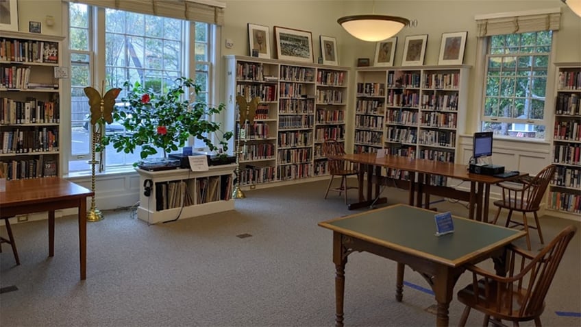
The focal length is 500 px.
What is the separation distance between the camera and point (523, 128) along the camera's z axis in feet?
23.8

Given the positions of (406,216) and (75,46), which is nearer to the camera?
(406,216)

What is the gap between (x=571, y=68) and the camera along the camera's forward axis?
6461 mm

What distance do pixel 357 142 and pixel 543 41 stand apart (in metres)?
3.40

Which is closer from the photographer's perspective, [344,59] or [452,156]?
[452,156]

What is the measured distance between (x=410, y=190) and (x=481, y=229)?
3.23 meters

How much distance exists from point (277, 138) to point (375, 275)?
13.4ft

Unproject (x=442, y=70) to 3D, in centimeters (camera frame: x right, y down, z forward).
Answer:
(237, -146, 787)

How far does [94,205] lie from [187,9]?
2.92 meters

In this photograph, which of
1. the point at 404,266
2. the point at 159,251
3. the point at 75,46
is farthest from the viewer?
the point at 75,46

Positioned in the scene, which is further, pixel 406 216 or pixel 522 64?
pixel 522 64

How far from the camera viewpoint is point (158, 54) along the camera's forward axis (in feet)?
22.5

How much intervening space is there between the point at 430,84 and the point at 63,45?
17.3 ft

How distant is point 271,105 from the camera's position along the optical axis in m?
8.02

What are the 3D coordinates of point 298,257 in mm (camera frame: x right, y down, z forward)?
(74, 876, 4699)

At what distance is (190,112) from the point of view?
6.49 metres

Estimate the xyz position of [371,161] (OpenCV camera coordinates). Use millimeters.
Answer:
(1039, -27, 6496)

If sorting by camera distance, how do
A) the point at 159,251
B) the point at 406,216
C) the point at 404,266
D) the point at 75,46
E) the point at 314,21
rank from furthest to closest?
the point at 314,21
the point at 75,46
the point at 159,251
the point at 404,266
the point at 406,216

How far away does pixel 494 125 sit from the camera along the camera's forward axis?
24.8ft

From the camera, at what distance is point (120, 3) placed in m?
6.23

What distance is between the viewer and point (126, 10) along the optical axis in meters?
6.32

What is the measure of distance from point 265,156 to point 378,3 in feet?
11.3

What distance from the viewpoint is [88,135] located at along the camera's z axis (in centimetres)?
627
